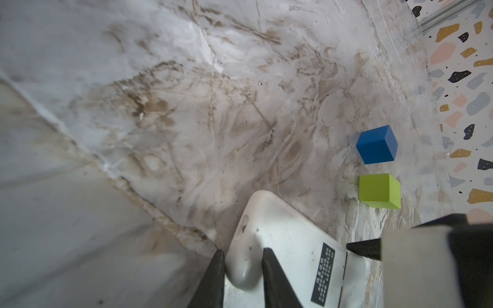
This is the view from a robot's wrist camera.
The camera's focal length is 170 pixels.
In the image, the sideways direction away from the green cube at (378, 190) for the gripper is left.
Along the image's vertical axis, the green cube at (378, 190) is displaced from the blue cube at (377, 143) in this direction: down.
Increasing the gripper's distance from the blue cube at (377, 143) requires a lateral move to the left.
